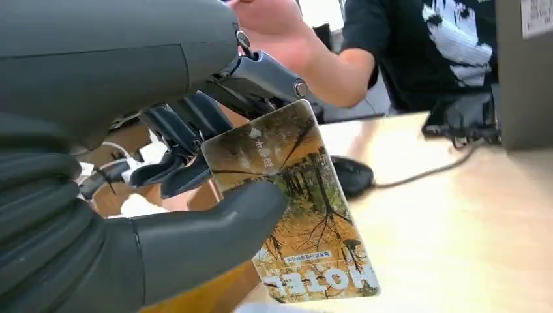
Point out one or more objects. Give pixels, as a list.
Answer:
- hotel card (293,208)

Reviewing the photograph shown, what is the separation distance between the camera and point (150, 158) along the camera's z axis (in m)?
0.45

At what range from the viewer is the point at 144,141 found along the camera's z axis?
819mm
